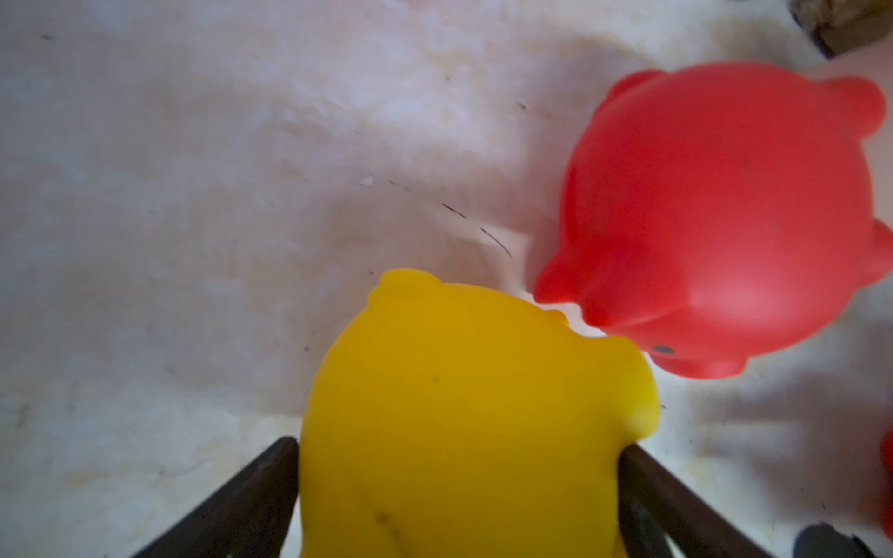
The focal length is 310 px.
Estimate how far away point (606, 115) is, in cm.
12.8
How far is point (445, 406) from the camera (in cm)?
7.2
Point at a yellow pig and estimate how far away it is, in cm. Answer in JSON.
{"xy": [476, 415], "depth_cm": 7.1}
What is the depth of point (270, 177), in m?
0.15
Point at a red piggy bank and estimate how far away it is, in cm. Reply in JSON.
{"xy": [723, 237], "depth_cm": 9.8}
